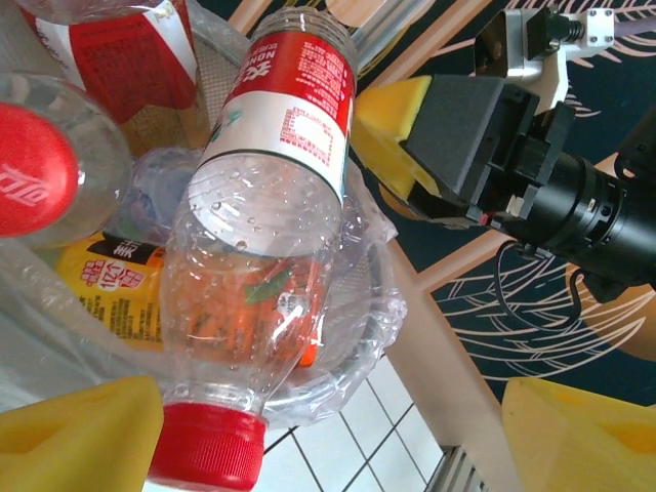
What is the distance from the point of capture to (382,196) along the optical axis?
31.11 inches

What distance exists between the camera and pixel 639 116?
555mm

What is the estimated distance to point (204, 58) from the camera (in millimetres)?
291

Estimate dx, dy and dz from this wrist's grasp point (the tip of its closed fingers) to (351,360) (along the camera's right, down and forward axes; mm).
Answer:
(11, 22, 110)

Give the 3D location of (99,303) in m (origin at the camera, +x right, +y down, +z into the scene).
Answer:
(-0.100, 0.025, 0.179)

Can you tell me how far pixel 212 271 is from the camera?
0.441 ft

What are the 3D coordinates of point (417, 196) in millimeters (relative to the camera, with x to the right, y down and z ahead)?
(60, -34, 264)

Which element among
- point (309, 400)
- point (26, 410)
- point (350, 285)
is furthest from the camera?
point (350, 285)

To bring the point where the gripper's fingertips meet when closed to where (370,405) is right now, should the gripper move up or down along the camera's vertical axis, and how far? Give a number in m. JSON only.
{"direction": "down", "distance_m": 0.215}

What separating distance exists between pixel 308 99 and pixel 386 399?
613 mm

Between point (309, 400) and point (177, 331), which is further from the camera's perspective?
point (309, 400)

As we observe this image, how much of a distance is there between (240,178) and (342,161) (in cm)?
5.0

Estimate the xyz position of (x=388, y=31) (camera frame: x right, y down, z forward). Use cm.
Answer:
(11.4, -39.3, 72.9)

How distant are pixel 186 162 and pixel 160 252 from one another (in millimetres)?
46

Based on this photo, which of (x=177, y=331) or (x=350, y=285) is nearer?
(x=177, y=331)

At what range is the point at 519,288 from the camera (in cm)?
68.4

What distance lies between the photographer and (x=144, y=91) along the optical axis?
208 mm

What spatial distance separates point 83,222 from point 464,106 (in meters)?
0.176

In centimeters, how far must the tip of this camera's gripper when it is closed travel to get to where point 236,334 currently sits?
4.9

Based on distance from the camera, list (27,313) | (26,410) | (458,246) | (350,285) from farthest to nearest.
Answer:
(458,246) → (350,285) → (27,313) → (26,410)

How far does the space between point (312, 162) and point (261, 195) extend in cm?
2.5

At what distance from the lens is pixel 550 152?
7.52 inches

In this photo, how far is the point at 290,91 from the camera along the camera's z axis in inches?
6.50

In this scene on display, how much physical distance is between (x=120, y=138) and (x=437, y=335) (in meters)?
0.704

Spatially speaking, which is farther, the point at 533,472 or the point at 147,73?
the point at 147,73

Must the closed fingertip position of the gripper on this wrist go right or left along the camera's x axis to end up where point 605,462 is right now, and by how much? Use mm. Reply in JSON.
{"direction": "right", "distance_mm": 42}

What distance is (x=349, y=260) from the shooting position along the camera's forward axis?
284 mm
